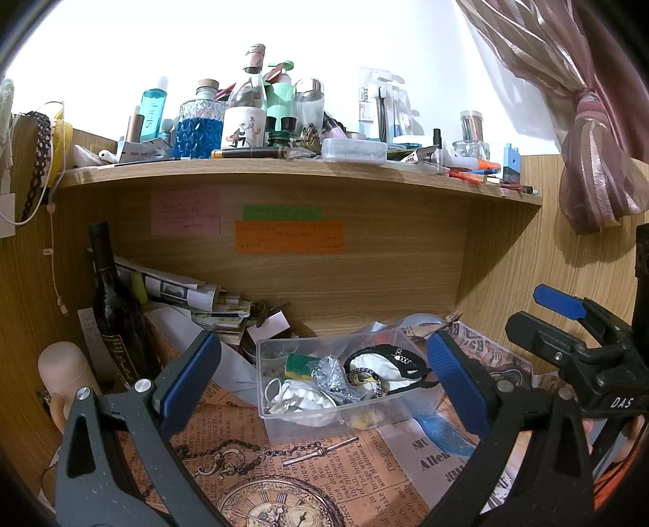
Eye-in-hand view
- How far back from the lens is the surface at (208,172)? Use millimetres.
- The depth is 214 mm.
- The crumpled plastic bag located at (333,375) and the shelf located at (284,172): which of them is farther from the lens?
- It's the crumpled plastic bag.
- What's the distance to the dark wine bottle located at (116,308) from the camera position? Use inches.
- Roughly 8.6 in from the viewpoint.
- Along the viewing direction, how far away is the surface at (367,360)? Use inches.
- About 14.1 in from the camera.
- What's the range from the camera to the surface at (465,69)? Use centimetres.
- 45.0 cm.
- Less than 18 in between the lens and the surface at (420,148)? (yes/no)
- Yes
